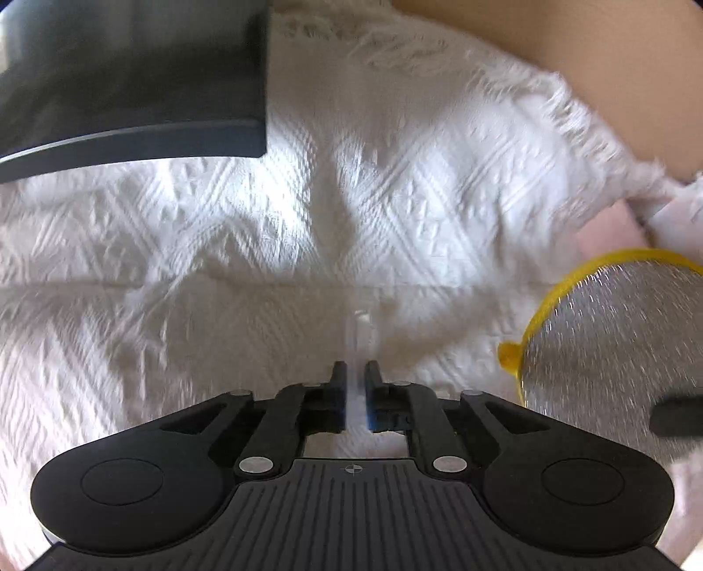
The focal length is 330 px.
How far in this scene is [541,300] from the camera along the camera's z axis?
224mm

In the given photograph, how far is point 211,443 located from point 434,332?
16.2 centimetres

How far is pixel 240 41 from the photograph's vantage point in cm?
7.8

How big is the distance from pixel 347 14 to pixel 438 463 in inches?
8.19

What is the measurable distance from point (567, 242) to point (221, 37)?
29.3 cm

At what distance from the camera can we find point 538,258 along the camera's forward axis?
232 mm

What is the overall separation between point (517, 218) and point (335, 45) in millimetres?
174

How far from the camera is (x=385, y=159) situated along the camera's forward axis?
18.2cm

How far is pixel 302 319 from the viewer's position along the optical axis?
0.598 ft

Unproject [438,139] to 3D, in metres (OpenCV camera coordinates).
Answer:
(0.054, -0.096, 0.186)

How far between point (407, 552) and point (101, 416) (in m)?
0.14

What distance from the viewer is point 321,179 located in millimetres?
170

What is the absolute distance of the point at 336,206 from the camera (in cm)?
18.1

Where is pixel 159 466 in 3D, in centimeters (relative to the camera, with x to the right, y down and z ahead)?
(-4.1, 3.7, 5.3)

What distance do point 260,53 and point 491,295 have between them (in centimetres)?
20.1

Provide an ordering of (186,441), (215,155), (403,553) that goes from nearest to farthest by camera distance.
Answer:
1. (403,553)
2. (186,441)
3. (215,155)

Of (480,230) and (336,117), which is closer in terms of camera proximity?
(336,117)

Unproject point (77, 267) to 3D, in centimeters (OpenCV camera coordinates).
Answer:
(-15.5, -1.3, 13.5)

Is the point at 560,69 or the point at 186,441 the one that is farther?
the point at 560,69

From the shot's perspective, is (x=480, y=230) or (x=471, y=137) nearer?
(x=471, y=137)

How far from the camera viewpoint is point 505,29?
16.8cm

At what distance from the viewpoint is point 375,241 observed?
0.20 metres

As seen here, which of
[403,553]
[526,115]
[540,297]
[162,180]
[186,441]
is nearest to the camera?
[403,553]
